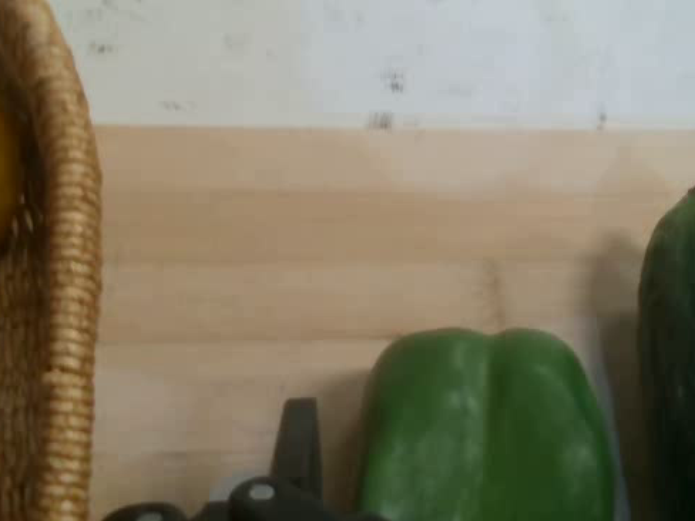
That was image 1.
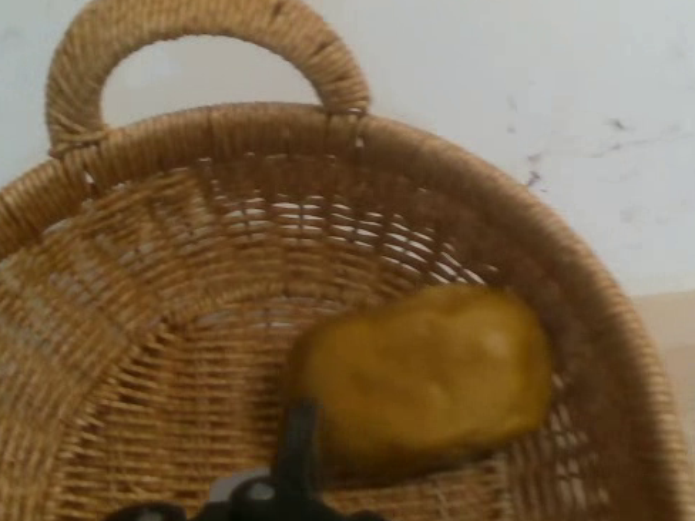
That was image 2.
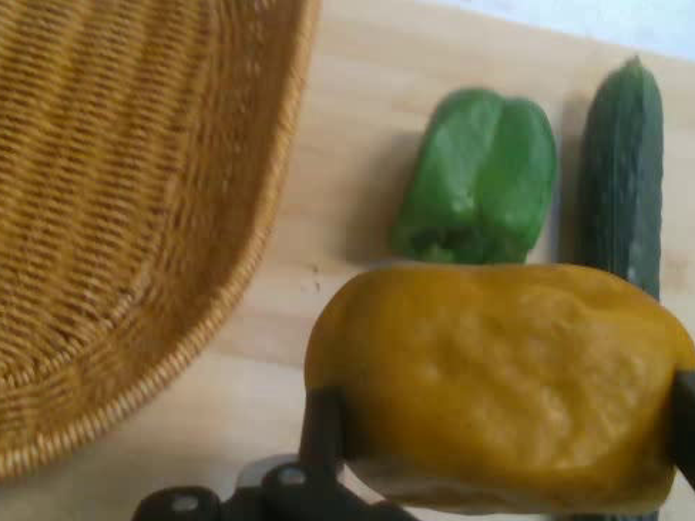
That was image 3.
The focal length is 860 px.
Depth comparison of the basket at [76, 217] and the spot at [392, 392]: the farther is the basket at [76, 217].
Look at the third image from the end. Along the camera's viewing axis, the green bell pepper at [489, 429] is eight inches out.
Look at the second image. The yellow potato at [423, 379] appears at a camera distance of eleven inches.
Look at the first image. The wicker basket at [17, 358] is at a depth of nine inches.
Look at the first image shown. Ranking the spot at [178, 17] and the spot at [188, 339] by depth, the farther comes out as the spot at [178, 17].
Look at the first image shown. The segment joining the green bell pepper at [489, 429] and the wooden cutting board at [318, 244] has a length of four inches.
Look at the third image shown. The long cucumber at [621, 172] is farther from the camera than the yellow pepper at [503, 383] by ten inches.
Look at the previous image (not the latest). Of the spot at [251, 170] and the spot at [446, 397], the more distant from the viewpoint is the spot at [251, 170].
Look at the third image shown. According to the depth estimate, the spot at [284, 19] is fifteen inches from the camera.
